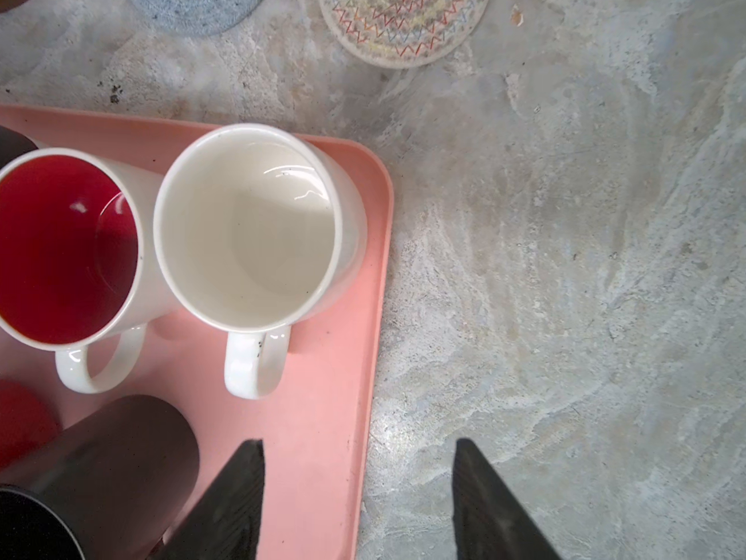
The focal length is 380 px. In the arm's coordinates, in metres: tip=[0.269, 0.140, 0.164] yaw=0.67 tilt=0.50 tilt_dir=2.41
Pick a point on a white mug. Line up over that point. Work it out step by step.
White mug: pixel (68, 279)
Going straight down, the gripper lands at: (367, 336)
Gap right in the picture ≈ -0.171 m
Gap up in the picture ≈ 0.036 m
Picture right, in the arm's axes = (cos(yaw), sin(yaw)) = (cos(0.67), sin(0.67)) = (0.784, 0.621)
Picture up, in the arm's axes = (-sin(yaw), cos(yaw)) = (-0.621, 0.784)
Move = gap right × picture right + gap up × picture up = -0.171 × (0.784, 0.621) + 0.036 × (-0.621, 0.784) = (-0.156, -0.078) m
Target = tip + move = (0.269, 0.140) + (-0.156, -0.078) = (0.113, 0.062) m
Length of the move = √((-0.156)² + (-0.078)²) = 0.174 m
Lined up before the move (within 0.02 m)? 0.174 ≥ 0.02, so no
